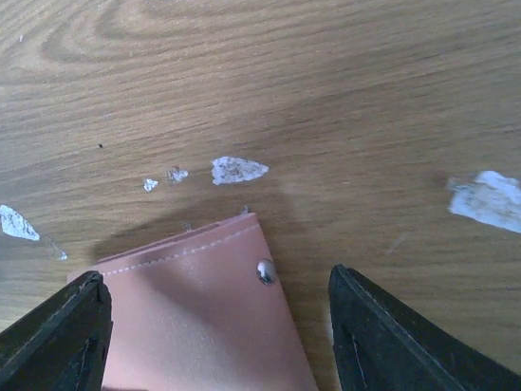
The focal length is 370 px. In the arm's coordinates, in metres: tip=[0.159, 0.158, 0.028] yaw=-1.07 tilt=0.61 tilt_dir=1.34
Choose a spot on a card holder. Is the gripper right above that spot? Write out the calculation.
Card holder: at (203, 322)
Going straight down, the gripper lands at: (225, 288)
Gap right in the image ≈ -0.007 m
Gap up in the image ≈ -0.010 m
Image right, in the arm's axes = (cos(yaw), sin(yaw)) = (cos(-1.07), sin(-1.07)) = (0.480, -0.877)
Image up, in the arm's axes = (-sin(yaw), cos(yaw)) = (0.877, 0.480)
Move = gap right × image right + gap up × image up = -0.007 × (0.480, -0.877) + (-0.010) × (0.877, 0.480) = (-0.012, 0.001) m
New position = tip + move = (0.159, 0.158) + (-0.012, 0.001) = (0.147, 0.159) m
Length of the move = √((-0.012)² + 0.001²) = 0.012 m
Lined up (within 0.02 m)? 0.012 < 0.02, so yes
